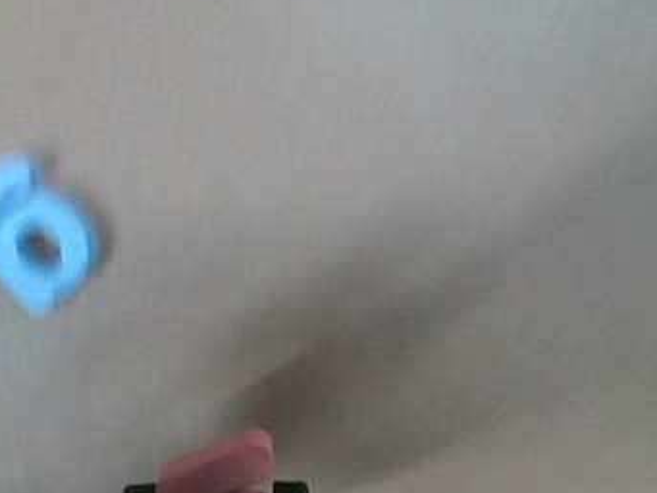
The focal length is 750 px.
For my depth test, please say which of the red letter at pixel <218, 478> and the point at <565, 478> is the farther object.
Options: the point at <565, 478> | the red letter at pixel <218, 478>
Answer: the point at <565, 478>
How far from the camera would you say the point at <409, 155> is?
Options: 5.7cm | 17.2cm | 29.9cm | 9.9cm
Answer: 17.2cm
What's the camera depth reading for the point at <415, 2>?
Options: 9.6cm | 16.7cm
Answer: 16.7cm
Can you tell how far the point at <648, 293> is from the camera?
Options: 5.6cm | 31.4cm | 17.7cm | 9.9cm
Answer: 17.7cm
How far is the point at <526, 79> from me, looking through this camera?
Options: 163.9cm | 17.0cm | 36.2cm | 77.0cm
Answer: 17.0cm
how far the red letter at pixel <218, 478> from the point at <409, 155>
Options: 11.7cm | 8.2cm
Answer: 8.2cm
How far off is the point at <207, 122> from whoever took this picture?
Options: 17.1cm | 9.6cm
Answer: 17.1cm
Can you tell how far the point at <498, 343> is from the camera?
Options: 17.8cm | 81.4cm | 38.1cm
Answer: 17.8cm
